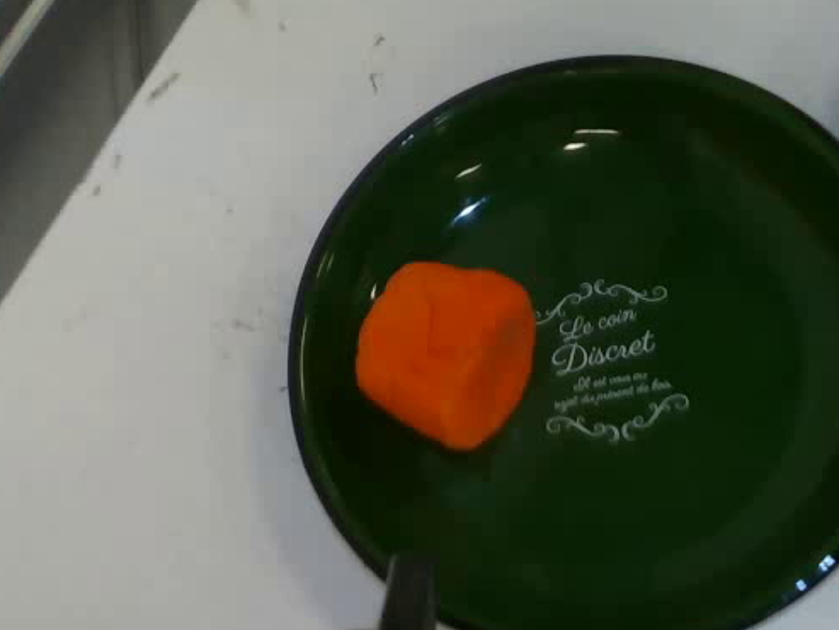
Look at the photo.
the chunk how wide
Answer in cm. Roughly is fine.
7 cm
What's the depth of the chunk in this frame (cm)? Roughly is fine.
34 cm
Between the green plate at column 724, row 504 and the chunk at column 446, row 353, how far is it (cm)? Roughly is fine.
11 cm
